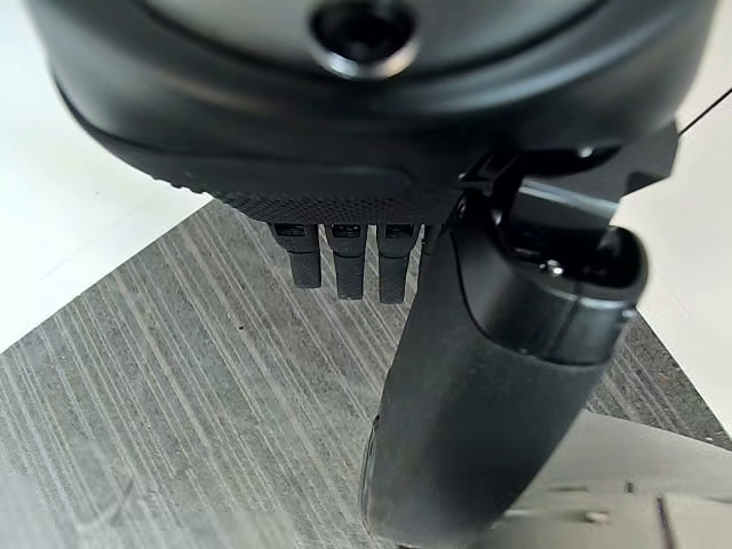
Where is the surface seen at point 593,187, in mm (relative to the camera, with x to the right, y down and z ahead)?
(35, -17, 58)

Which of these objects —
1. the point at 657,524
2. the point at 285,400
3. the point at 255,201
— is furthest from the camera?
the point at 285,400

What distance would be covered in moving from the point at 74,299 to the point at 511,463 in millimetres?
793

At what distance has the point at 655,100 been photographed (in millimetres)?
54

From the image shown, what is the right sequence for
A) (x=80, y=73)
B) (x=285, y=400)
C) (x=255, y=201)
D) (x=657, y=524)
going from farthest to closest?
(x=285, y=400) > (x=657, y=524) > (x=255, y=201) > (x=80, y=73)

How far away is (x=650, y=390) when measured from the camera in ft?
1.724

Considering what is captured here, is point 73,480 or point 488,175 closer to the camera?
point 488,175

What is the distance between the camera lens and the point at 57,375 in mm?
610

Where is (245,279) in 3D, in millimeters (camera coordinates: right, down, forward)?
(-229, -15, 585)

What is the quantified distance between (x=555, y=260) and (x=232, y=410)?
1.988ft

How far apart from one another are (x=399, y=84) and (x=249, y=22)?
0.068 feet

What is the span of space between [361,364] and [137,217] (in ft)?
1.561

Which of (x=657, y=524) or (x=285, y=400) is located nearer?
(x=657, y=524)

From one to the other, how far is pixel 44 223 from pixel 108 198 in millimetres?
97

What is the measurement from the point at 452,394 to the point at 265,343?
1.788ft

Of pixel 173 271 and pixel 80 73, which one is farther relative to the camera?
pixel 173 271

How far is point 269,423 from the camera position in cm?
55.8

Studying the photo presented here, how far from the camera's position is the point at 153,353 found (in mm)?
590

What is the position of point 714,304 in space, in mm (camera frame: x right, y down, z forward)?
(410, 20, 426)

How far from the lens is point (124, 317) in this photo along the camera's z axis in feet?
1.983

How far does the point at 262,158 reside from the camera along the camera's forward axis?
0.060 metres

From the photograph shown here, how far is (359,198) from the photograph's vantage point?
74mm

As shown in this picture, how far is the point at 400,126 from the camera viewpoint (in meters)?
0.053
